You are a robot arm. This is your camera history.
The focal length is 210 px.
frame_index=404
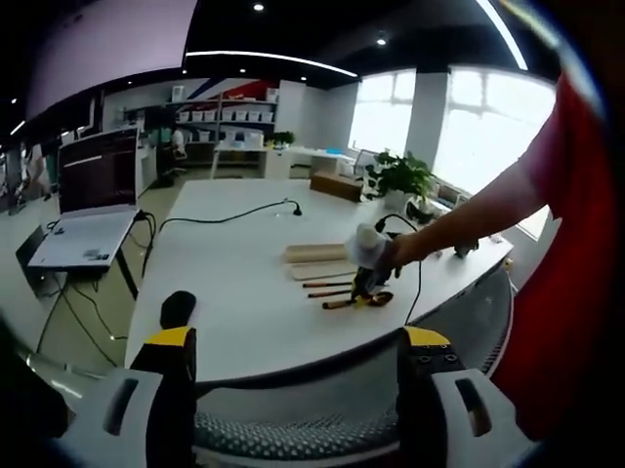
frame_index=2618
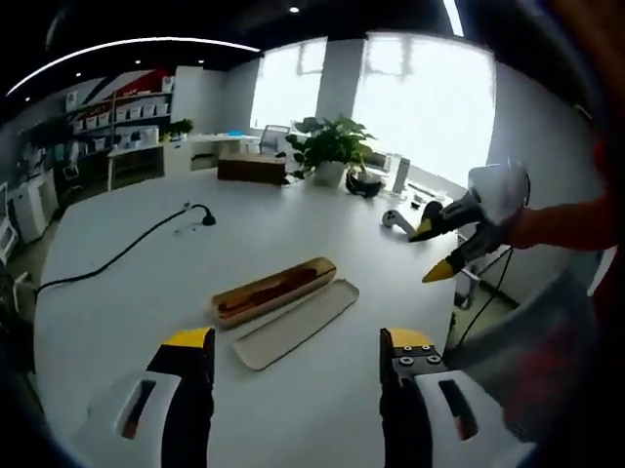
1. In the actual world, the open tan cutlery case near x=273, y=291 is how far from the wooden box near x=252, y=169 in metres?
Around 0.66 m.
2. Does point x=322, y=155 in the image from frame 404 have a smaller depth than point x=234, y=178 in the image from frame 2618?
Nope.
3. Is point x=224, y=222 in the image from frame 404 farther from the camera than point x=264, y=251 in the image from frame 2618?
Yep.
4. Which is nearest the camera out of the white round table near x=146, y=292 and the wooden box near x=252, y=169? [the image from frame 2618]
The white round table.
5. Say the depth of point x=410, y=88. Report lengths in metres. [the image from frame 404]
Around 2.49 m.
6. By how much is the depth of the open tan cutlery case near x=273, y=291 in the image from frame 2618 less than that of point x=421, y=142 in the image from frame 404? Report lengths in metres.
2.10 m.
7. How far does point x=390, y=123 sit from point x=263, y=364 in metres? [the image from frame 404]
Around 3.98 m.
